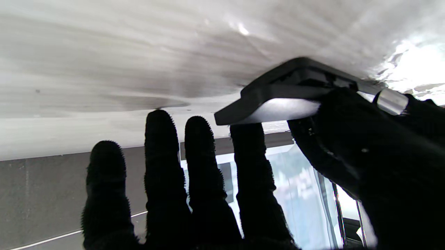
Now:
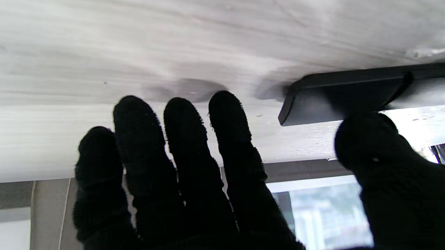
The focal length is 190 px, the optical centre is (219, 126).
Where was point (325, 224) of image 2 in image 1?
hidden
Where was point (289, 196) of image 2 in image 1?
[230, 166]
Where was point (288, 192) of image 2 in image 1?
[229, 163]
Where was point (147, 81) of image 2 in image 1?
[95, 90]
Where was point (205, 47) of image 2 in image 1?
[171, 69]
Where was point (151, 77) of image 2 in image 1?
[102, 87]
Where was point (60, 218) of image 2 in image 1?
out of view
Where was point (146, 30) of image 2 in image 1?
[102, 52]
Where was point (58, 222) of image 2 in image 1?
out of view
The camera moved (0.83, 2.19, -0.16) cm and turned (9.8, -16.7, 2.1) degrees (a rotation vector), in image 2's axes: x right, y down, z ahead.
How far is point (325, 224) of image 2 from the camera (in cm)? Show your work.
In image 1: hidden, so can't triangulate
Depth by eye: about 54.2 cm
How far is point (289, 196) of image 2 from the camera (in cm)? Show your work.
In image 1: (230, 166)
Lens distortion: small
Without the rotation = (230, 166) rotated by (-9.8, 16.7, -2.1) degrees = (293, 204)
Parallax in y = 204 - 196 = 8 px, too small to triangulate
Depth by eye: about 54.0 cm
